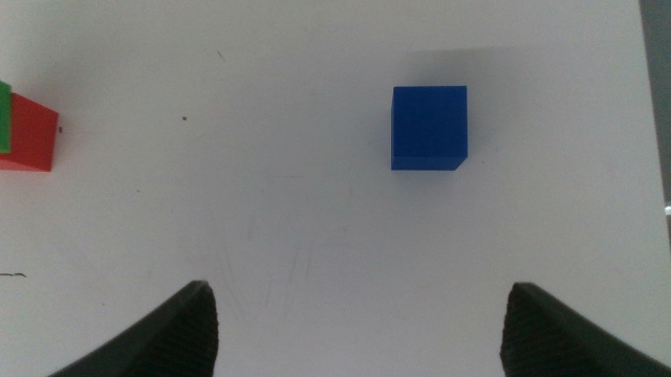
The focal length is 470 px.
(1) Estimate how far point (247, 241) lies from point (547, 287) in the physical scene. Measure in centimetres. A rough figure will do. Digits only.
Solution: 22
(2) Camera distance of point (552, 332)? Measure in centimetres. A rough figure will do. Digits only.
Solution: 9
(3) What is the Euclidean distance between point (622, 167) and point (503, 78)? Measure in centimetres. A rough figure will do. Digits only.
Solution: 11
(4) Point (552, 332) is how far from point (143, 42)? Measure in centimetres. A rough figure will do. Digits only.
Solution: 39
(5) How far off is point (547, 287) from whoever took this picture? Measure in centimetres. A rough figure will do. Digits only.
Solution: 33
